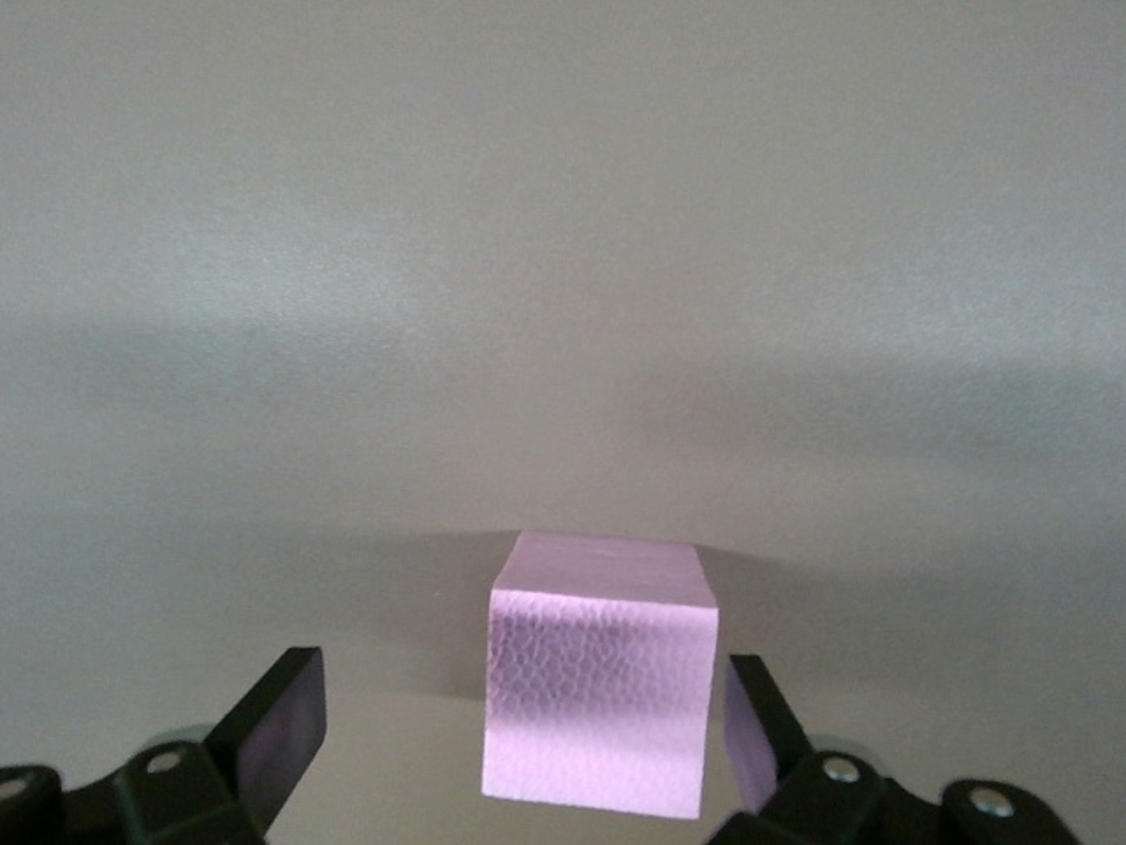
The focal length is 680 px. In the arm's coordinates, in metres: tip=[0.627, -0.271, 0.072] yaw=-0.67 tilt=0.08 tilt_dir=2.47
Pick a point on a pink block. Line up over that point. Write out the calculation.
Pink block: at (602, 678)
Where the gripper would land: (533, 663)
Offset right in the picture ≈ 0.018 m
Offset up in the picture ≈ -0.004 m
Picture right, in the arm's axes = (cos(yaw), sin(yaw)) = (cos(-0.67), sin(-0.67)) = (0.784, -0.621)
Picture up, in the arm's axes = (-sin(yaw), cos(yaw)) = (0.621, 0.784)
Move = offset right × picture right + offset up × picture up = 0.018 × (0.784, -0.621) + (-0.004) × (0.621, 0.784) = (0.012, -0.014) m
Target = tip + move = (0.627, -0.271) + (0.012, -0.014) = (0.639, -0.285) m
Distance to move = √(0.012² + (-0.014)²) = 0.018 m
Lined up already (within 0.02 m)? 0.018 < 0.02, so yes
